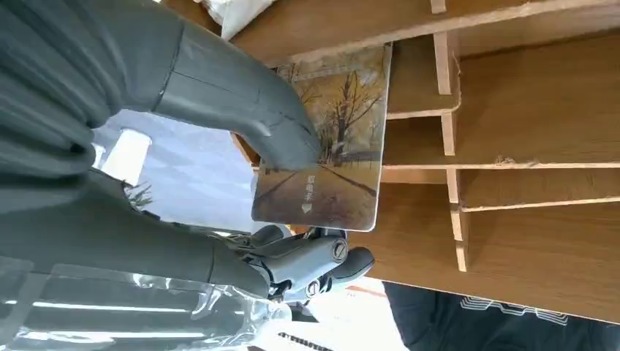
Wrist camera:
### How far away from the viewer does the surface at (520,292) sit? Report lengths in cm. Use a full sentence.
The estimated depth of the surface at (520,292) from the camera is 17.3cm.

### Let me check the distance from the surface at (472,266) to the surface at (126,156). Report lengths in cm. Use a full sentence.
The distance separating the surface at (472,266) and the surface at (126,156) is roughly 283.0cm.

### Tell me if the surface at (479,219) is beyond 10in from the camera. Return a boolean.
False

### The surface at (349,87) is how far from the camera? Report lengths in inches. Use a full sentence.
Along the camera's viewing axis, the surface at (349,87) is 5.1in out.

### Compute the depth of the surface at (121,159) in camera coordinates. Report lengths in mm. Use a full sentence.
Along the camera's viewing axis, the surface at (121,159) is 2511mm out.

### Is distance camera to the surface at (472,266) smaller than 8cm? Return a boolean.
False

